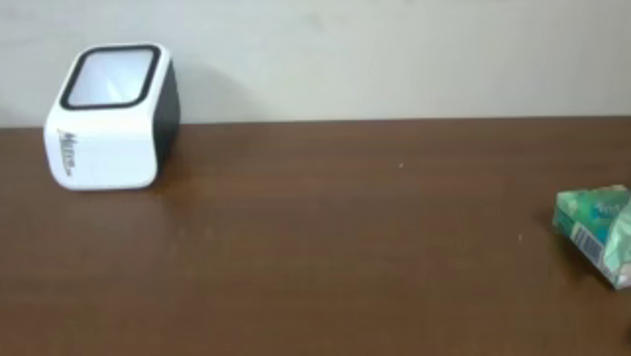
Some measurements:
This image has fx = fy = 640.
Of the spot at pixel column 293, row 136 and the spot at pixel column 517, row 311, the one sitting further away is the spot at pixel column 293, row 136.
The spot at pixel column 403, row 262 appears at a camera distance of 42.0 centimetres.
In this image, the depth of the spot at pixel column 262, row 185 is roughly 52.9 centimetres.
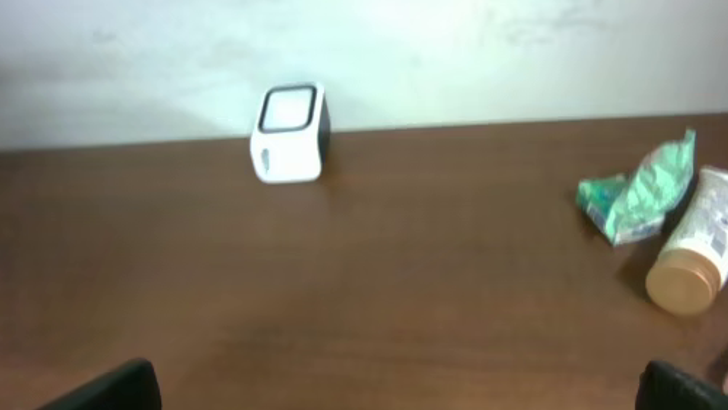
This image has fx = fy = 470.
Of the spot at pixel column 114, row 391 and the spot at pixel column 186, row 167, the one sitting further away is the spot at pixel column 186, row 167.
The spot at pixel column 69, row 163 appears at a camera distance of 79.3 centimetres.
In this image, the depth of the spot at pixel column 169, row 12 is roughly 67.8 centimetres.
